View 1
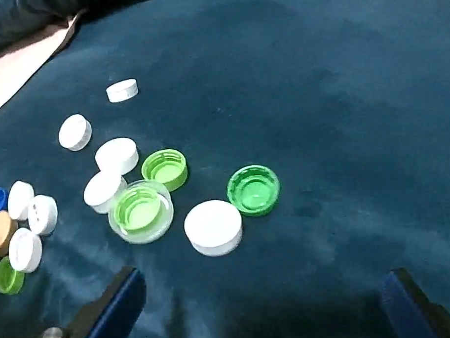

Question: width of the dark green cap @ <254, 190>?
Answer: ~0.030 metres.

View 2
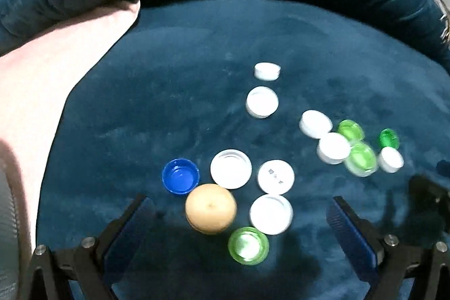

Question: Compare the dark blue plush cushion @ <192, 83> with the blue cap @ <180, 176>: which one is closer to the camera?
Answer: The blue cap.

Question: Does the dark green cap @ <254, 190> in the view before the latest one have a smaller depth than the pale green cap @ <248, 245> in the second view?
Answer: No.

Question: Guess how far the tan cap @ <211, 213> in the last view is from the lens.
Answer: ~0.142 metres.

